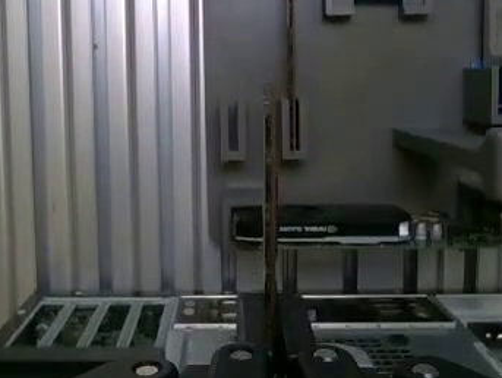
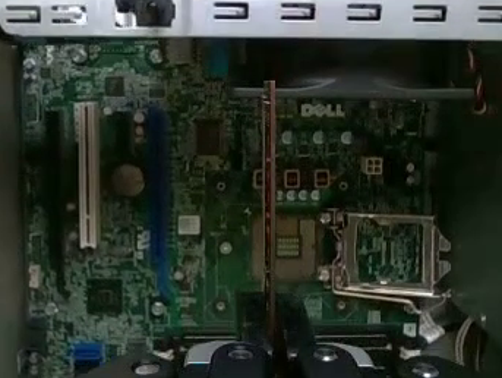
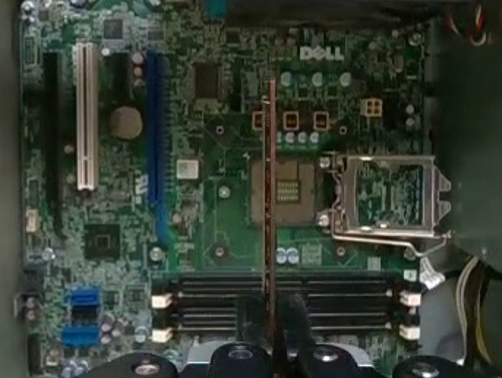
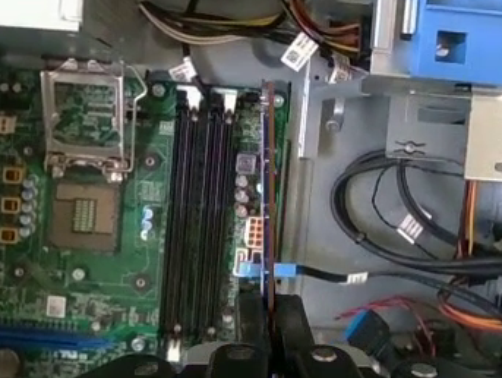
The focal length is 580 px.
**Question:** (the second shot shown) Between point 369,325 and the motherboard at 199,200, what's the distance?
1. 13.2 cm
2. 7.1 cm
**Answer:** 1.

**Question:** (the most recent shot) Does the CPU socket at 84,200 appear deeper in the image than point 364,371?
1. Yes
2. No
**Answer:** 1.

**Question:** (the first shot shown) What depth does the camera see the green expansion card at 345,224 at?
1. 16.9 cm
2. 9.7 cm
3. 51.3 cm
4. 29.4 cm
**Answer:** 4.

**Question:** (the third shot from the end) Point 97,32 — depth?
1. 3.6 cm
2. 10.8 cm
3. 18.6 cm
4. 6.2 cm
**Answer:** 3.

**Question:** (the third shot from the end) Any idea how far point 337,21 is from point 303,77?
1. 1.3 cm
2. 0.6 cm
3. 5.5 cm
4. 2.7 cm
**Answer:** 4.

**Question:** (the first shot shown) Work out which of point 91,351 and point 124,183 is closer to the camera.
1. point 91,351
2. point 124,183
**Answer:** 1.

